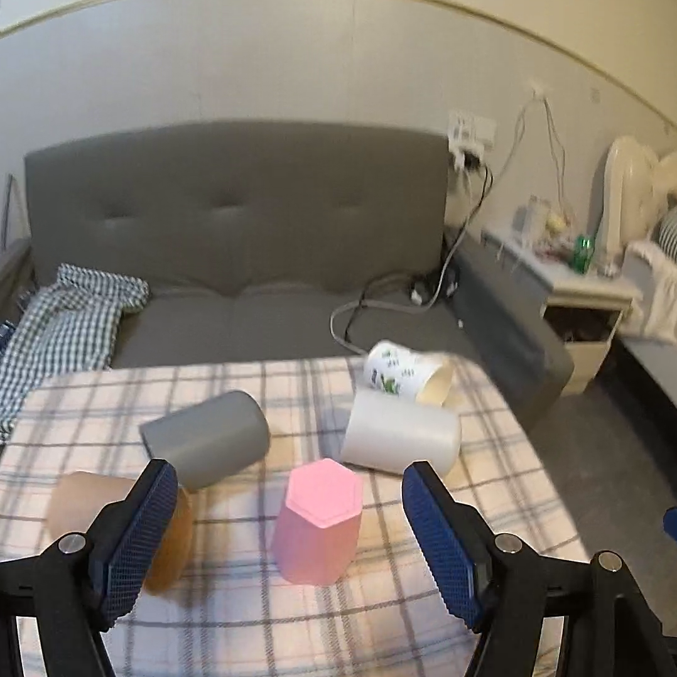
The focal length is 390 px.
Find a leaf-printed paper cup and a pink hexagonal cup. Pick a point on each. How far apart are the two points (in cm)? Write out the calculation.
Leaf-printed paper cup: at (398, 370), depth ≈ 39.1 cm
Pink hexagonal cup: at (314, 541), depth ≈ 22.3 cm
Offset across the image ≈ 14.2 cm
Depth offset = 39.1 - 22.3 = 16.8 cm
Distance = √(offset across the image² + depth offset²) = √(14.2² + 16.8²) = 22.0 cm
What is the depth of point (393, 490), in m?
0.339
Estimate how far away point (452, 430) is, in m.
0.313
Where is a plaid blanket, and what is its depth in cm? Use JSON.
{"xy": [238, 654], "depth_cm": 22.1}
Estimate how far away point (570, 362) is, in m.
0.628
